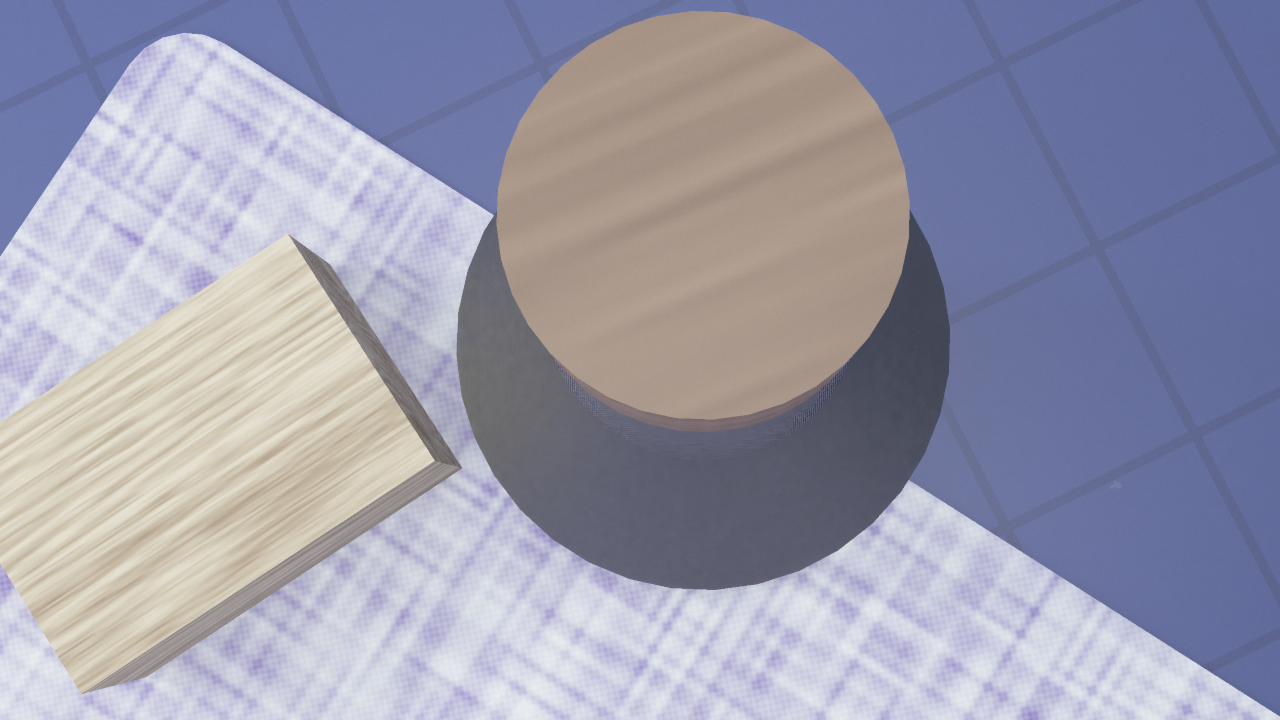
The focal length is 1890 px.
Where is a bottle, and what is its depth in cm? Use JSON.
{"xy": [703, 307], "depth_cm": 13.7}
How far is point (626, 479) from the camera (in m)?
0.199
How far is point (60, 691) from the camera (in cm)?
36.7
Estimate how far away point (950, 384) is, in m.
0.368
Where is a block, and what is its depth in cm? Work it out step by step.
Position in the image: (207, 466)
Endpoints: (117, 345), (277, 589)
Apparent span = √((277 - 117)² + (589 - 345)²) = 292 px
Physical span ≈ 5.4 cm
Depth = focal length × physical span / apparent span = 1890 × 5.4 / 292 = 35.0 cm
